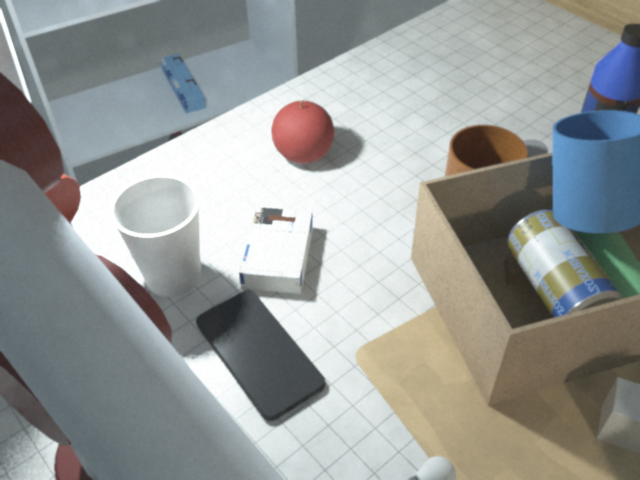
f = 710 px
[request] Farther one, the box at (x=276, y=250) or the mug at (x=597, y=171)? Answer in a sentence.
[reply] The box is farther.
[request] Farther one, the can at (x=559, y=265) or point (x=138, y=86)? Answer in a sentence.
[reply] Point (x=138, y=86) is farther.
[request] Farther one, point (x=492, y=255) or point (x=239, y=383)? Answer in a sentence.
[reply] Point (x=492, y=255) is farther.
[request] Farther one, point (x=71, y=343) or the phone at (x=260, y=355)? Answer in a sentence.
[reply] The phone at (x=260, y=355) is farther.
